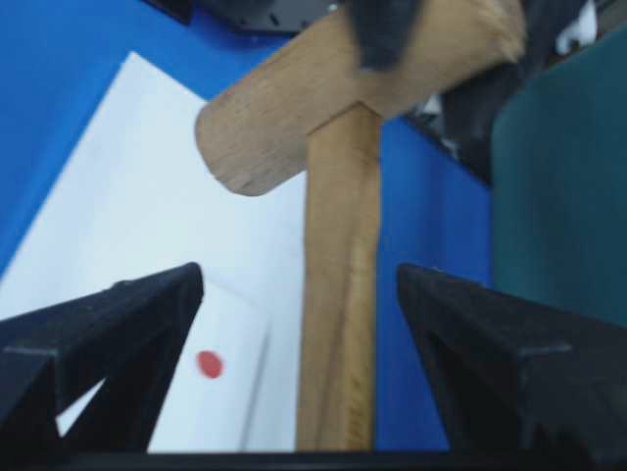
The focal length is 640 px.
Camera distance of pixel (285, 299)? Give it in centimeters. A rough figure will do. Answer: ~43 cm
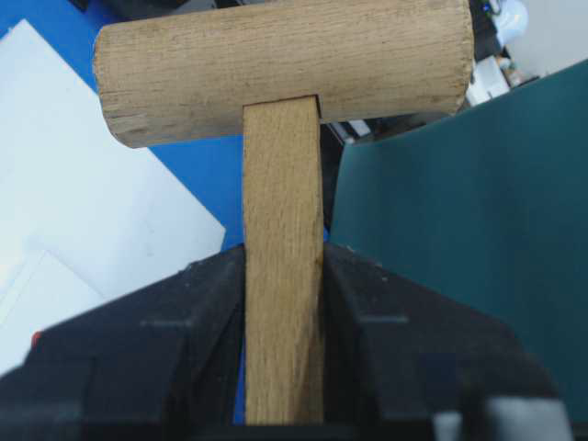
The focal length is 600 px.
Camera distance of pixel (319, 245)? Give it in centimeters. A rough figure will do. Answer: ~14 cm
